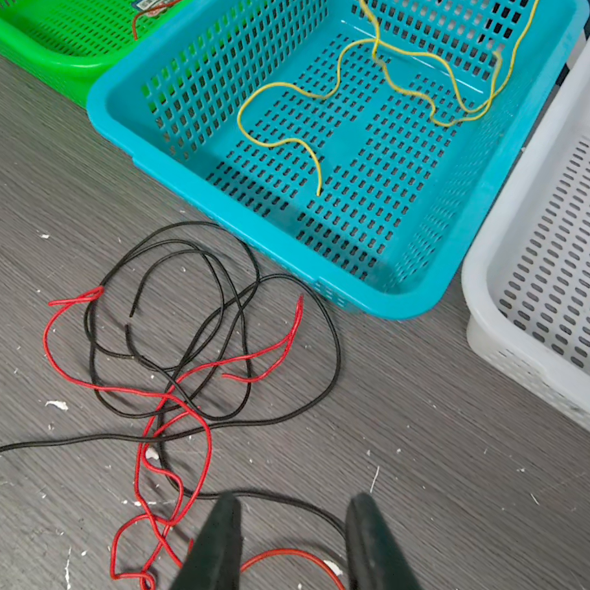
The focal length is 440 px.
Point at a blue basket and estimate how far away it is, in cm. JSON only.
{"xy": [374, 240], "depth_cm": 37.0}
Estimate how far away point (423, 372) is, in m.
0.328
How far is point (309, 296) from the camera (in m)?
0.348
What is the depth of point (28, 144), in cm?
39.8
